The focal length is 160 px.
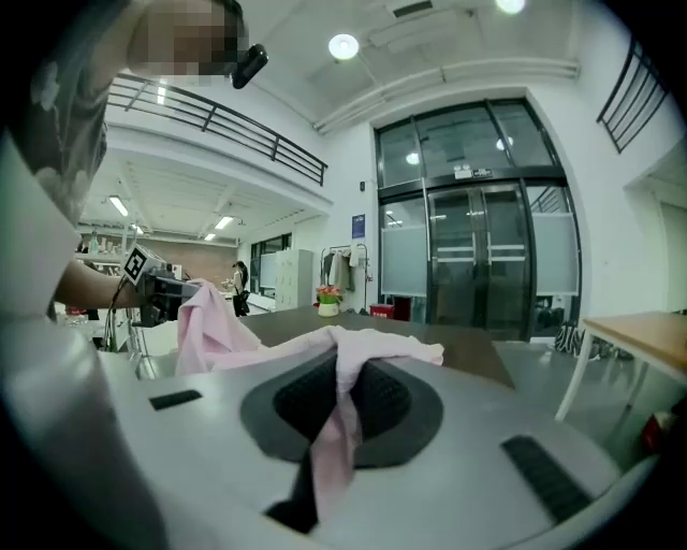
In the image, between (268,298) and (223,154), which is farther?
(268,298)

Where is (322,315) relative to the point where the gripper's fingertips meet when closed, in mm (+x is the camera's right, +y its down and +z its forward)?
(-139, 230, 871)

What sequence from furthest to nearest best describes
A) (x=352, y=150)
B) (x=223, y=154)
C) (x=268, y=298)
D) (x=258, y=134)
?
(x=268, y=298) → (x=352, y=150) → (x=258, y=134) → (x=223, y=154)

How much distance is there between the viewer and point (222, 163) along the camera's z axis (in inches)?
64.77

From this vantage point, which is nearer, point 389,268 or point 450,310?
point 450,310

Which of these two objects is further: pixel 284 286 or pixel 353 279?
pixel 284 286

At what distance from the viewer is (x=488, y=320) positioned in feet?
6.288

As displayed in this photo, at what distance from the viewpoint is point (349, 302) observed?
3.048 meters

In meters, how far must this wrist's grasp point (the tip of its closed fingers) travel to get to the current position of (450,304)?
2.802

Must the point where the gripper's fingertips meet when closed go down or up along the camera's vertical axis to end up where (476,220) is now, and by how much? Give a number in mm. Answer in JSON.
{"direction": "up", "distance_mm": 818}

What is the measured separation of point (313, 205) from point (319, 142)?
6.630 feet

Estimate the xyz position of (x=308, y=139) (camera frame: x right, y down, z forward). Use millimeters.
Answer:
(-898, -3131, 3214)

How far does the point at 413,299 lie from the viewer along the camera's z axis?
2.723 m

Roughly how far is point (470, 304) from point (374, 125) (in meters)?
4.216

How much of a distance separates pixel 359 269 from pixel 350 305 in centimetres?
71.5

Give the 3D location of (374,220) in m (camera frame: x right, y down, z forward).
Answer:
(0.521, -0.913, 2.921)

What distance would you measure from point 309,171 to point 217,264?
5.785 m

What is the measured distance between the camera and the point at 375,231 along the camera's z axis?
2955 millimetres

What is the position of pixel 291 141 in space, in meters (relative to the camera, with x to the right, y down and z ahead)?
(-1.120, -2.634, 2.716)

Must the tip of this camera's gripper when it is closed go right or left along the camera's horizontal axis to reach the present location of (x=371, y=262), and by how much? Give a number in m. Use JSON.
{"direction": "right", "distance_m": 0.464}

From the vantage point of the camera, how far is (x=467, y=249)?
7.104ft

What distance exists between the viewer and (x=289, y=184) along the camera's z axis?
2577 millimetres

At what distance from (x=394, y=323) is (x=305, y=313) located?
1.853ft

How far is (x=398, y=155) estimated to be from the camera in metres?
2.909

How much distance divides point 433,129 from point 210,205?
523.6cm

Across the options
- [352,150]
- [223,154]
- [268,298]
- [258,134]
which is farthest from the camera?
[268,298]

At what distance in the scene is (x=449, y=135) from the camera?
2.261 m
